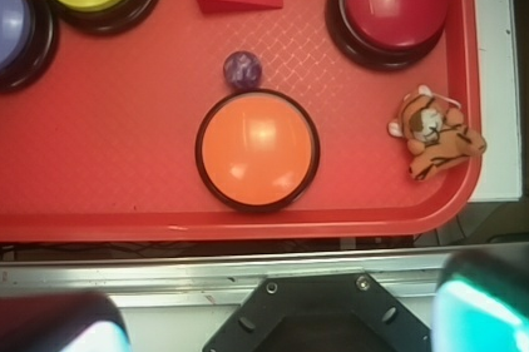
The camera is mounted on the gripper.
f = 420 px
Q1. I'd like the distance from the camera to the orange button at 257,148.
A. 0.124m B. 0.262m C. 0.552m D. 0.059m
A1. B.

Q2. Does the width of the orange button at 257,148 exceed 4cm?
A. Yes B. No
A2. A.

